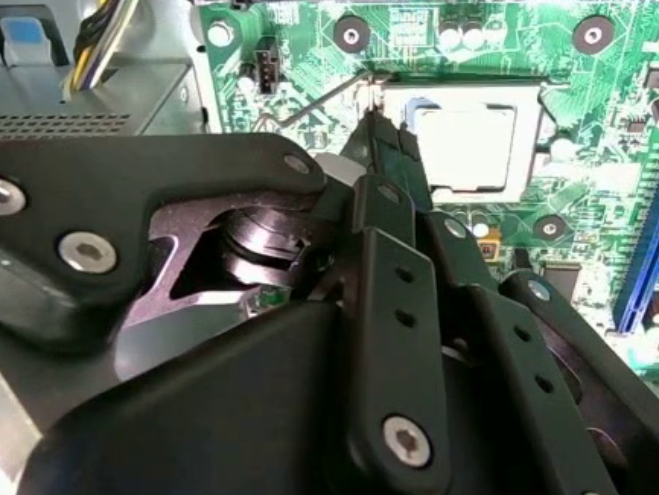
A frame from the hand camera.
Find the distance between the cpu @ (466, 148) and the camera. I need it in cm. A rough figure will do. Spell it out.
Twenty-one centimetres.
Find the distance between the green board @ (611, 89) and the camera. I need it in cm. A rough figure will do. Spell it out.
Twenty centimetres.
Find the distance between the spot at (366, 351) and the camera. I need it in cm. A rough figure will do. Spell it out.
Eight centimetres.
Find the distance between the spot at (417, 421) and the camera. I need it in cm. A rough figure will do. Spell it out.
Seven centimetres.
Find the distance between the spot at (443, 242) and the camera. I need it in cm. A rough figure will do. Spell it out.
Thirteen centimetres.
